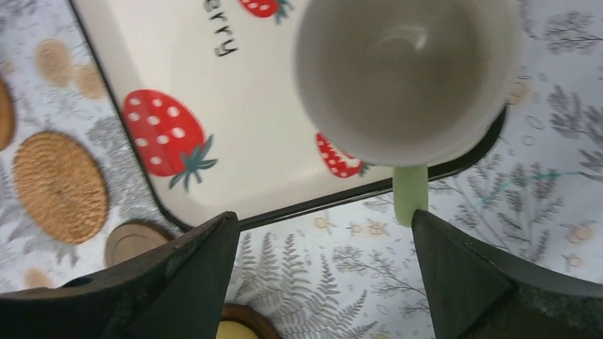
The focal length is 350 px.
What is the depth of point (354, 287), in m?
0.269
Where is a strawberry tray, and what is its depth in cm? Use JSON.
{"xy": [190, 39], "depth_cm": 25.2}
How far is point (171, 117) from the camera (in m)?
0.271
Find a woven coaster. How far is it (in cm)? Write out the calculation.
Location: (58, 181)
Edges: (26, 140), (96, 233)
Apparent size = √((96 - 26)² + (233 - 140)²) = 116 px
Real size ≈ 10.7 cm
Depth = focal length × real size / apparent size = 350 × 10.7 / 116 = 32.3 cm
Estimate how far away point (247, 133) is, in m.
0.258
